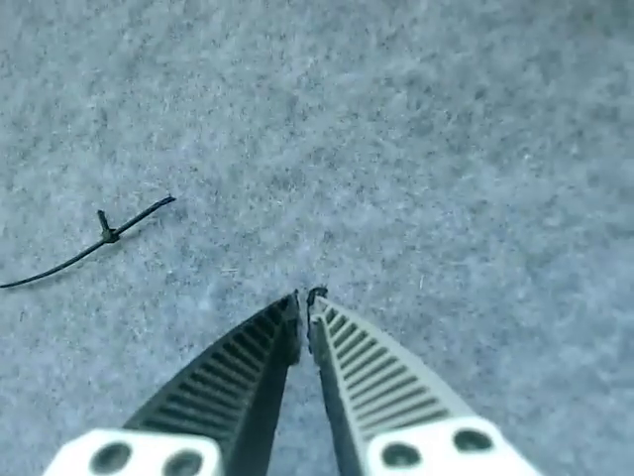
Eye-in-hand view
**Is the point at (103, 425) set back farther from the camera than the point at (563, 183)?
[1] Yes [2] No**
1

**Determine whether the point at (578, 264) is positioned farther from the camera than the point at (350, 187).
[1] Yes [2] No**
2

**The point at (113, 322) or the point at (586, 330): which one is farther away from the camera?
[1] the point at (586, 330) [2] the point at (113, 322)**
2

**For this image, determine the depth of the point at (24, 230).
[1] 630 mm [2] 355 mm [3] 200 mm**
3

